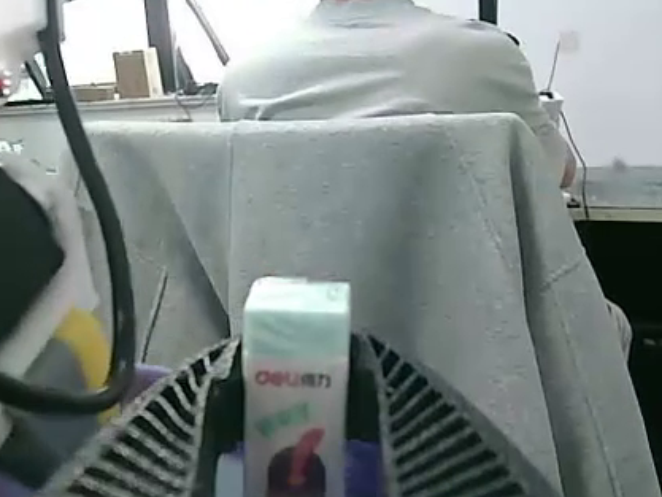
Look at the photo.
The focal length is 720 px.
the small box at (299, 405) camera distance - 12.8 centimetres.
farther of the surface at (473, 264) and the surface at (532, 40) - The surface at (532, 40).
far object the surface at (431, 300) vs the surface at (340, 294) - The surface at (431, 300).
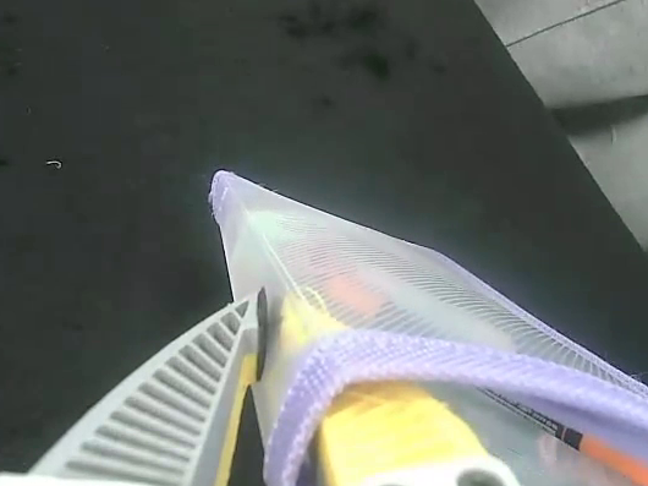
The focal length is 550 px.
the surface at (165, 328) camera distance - 31.6 centimetres.
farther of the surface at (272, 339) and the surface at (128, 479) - The surface at (272, 339).
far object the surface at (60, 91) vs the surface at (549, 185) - The surface at (549, 185).
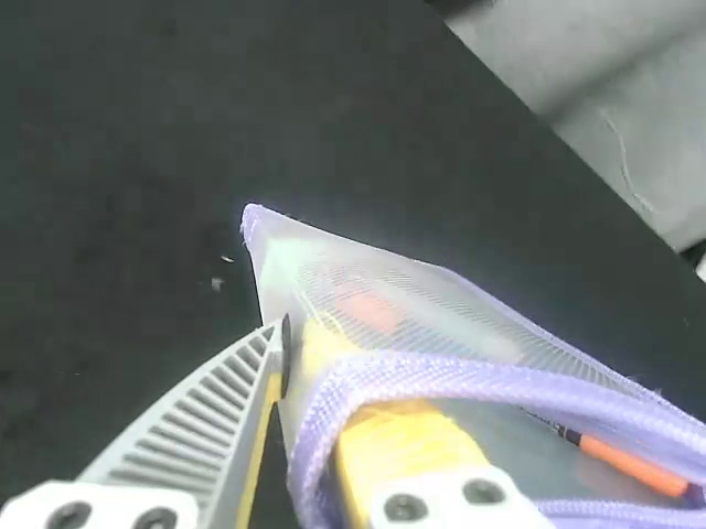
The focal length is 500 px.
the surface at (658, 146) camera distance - 48.9 centimetres.
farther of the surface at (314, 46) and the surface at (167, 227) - The surface at (314, 46).
